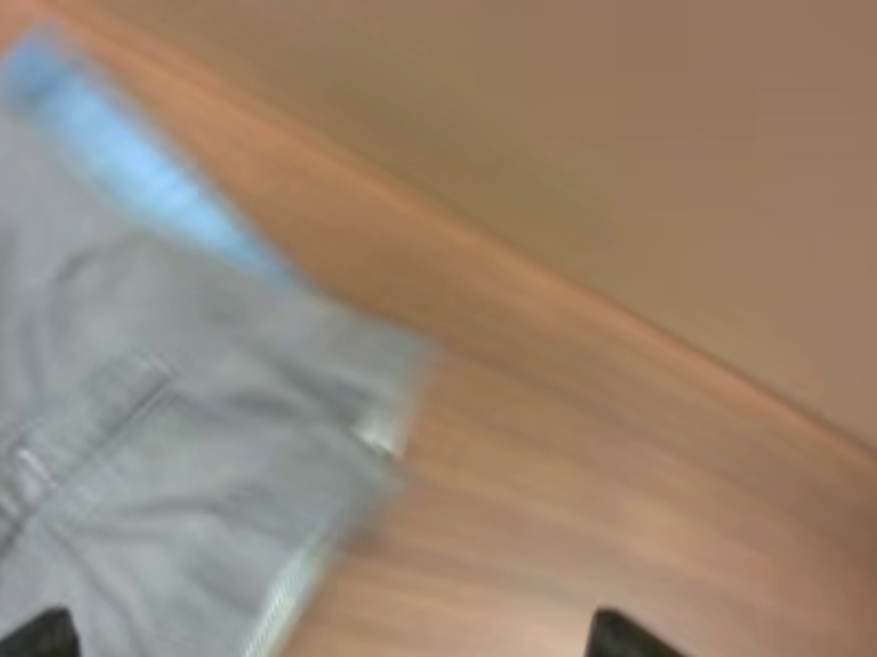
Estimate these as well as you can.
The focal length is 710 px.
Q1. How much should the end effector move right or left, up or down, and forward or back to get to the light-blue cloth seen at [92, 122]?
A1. 11.1 cm to the left, 4.2 cm up, 26.6 cm forward

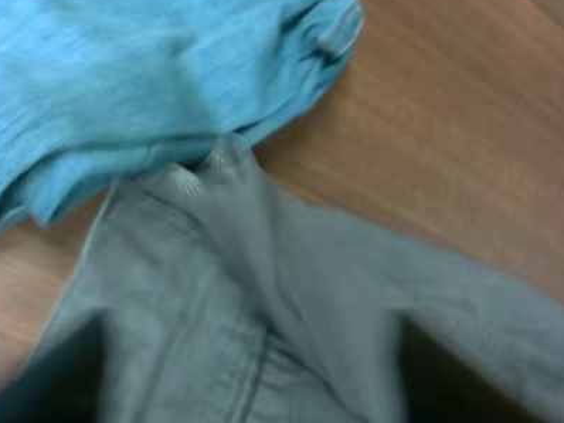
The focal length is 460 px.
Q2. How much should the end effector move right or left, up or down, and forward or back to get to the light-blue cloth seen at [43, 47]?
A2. 7.9 cm to the left, 3.8 cm up, 10.3 cm forward

